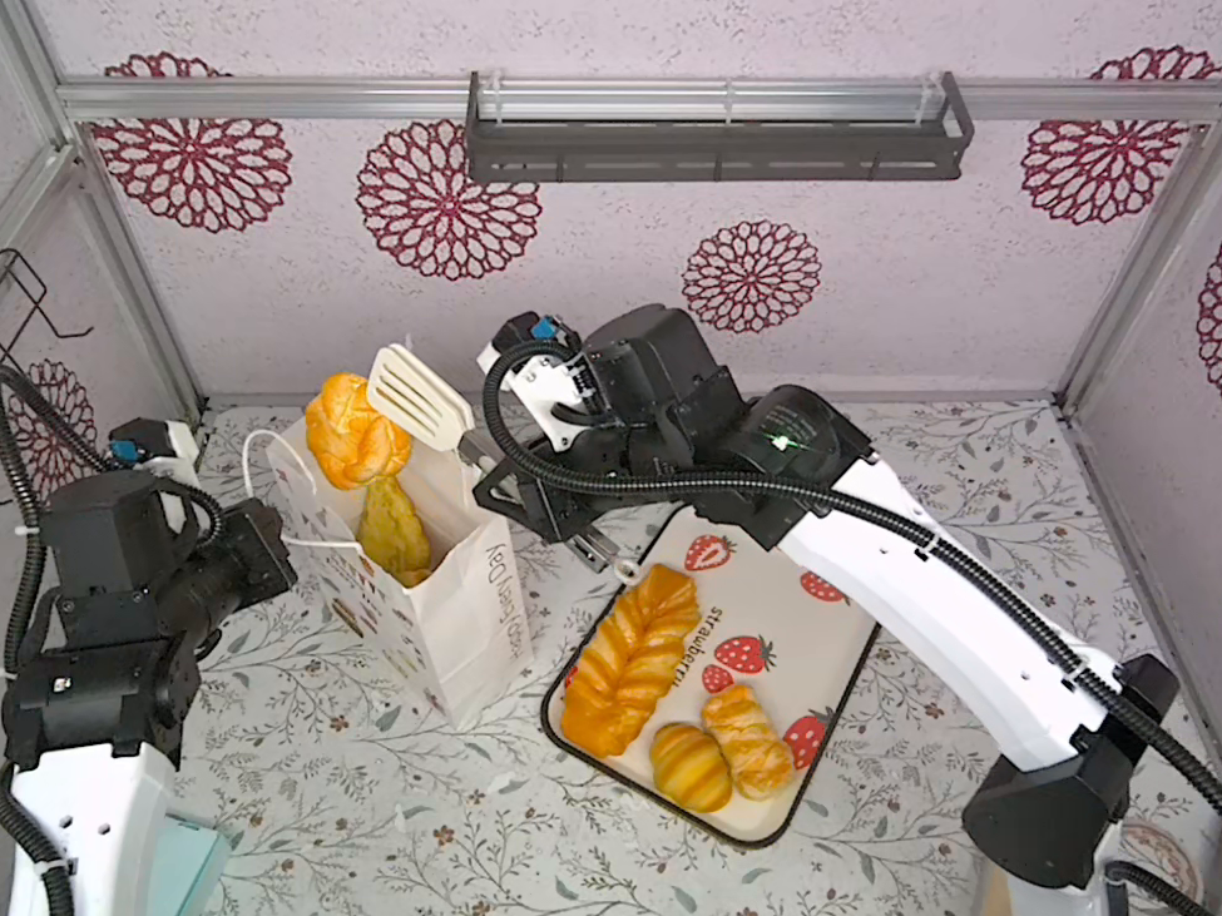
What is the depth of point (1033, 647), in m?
0.481
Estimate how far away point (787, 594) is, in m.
1.048
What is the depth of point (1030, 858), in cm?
51.9
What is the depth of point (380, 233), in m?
1.088
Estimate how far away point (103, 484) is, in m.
0.539
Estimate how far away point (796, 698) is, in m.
0.955
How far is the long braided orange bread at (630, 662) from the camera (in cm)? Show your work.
Real span ≈ 22.6 cm
Edge pixels: (577, 753), (683, 571)
Span in the image = √((683 − 577)² + (753 − 571)²) = 211 px
Focal length ≈ 930 px
Depth = focal length × real span ÷ span in the image = 930 × 22.6 ÷ 211 = 99.6 cm
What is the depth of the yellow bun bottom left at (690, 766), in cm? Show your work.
Real span ≈ 8.9 cm
Edge pixels: (656, 732), (725, 801)
Span in the image = √((725 − 656)² + (801 − 732)²) = 98 px
Depth = focal length × real span ÷ span in the image = 930 × 8.9 ÷ 98 = 84.5 cm
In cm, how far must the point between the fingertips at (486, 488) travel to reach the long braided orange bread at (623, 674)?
33.2
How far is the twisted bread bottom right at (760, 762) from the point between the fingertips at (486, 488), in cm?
39.3
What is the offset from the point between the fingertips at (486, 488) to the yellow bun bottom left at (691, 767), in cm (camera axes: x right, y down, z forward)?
17.3, 26.2, 16.7
